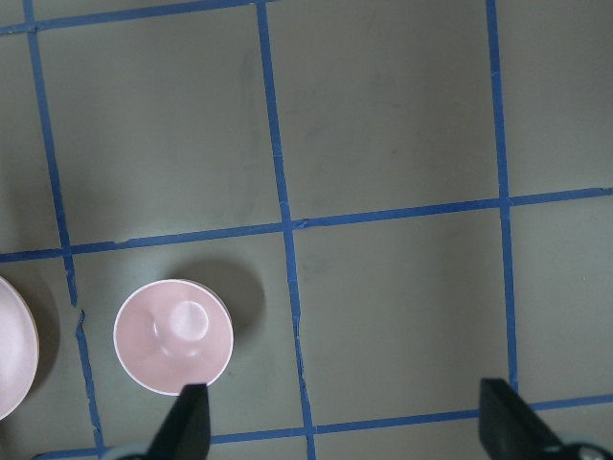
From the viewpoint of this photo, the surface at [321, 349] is 502 millimeters away.
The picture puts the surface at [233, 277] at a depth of 492 millimeters.
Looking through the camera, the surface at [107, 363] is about 506 millimeters away.
